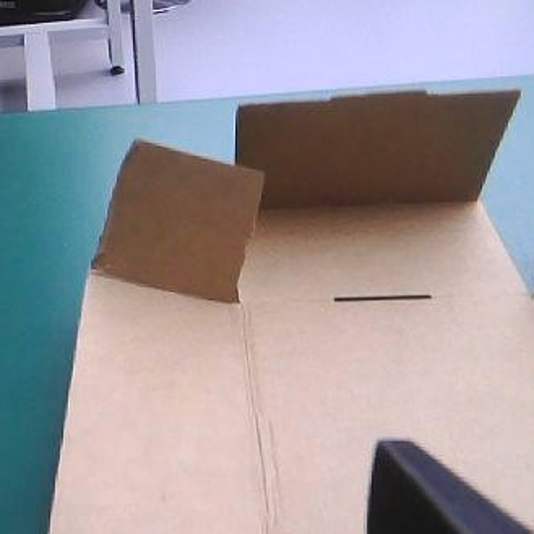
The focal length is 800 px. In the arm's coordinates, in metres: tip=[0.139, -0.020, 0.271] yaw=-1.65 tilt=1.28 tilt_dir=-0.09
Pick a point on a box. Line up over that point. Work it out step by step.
Box: pixel (377, 367)
Spot straight below the gripper: below the picture
Gap right in the picture ≈ 0.130 m
Gap up in the picture ≈ 0.262 m
Picture right, in the arm's axes = (cos(yaw), sin(yaw)) = (cos(-1.65), sin(-1.65)) = (-0.079, -0.997)
Picture up, in the arm's axes = (-sin(yaw), cos(yaw)) = (0.997, -0.079)
Move = gap right · picture right + gap up · picture up = 0.130 · (-0.079, -0.997) + 0.262 · (0.997, -0.079) = (0.251, -0.150) m
New position = tip + move = (0.139, -0.020) + (0.251, -0.150) = (0.390, -0.170) m
Length of the move = √(0.251² + (-0.150)²) = 0.292 m
Already lined up (within 0.02 m)? 0.292 ≥ 0.02, so no
